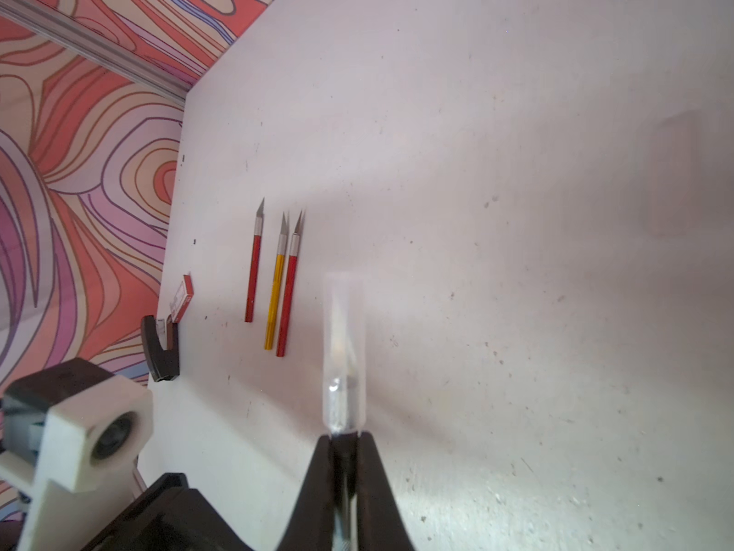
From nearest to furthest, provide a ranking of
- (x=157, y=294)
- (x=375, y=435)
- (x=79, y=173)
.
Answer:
(x=375, y=435) < (x=79, y=173) < (x=157, y=294)

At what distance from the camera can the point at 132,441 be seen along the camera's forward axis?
13.5 cm

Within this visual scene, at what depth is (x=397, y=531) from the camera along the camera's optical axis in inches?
2.39

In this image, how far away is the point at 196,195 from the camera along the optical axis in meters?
0.514

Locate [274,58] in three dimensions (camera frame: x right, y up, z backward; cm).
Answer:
(-12.2, 26.5, -39.6)

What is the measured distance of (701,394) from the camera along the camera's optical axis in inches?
5.16

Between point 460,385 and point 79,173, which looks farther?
point 79,173

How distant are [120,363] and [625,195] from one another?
775 millimetres

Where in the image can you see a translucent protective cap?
[342, 343]

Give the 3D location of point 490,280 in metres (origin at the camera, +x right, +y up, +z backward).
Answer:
(0.072, -0.003, -0.188)

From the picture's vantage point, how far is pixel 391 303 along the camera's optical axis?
0.759 ft

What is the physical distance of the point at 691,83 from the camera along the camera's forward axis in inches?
5.69

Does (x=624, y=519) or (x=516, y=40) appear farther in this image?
(x=516, y=40)

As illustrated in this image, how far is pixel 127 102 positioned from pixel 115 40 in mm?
95

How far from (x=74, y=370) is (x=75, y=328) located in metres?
0.574

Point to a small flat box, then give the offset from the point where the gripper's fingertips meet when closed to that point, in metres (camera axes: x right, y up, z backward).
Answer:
(183, 299), offset (-0.288, 0.016, -0.378)

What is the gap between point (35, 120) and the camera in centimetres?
49.2

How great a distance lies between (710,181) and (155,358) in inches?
23.21

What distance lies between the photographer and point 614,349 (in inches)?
5.87
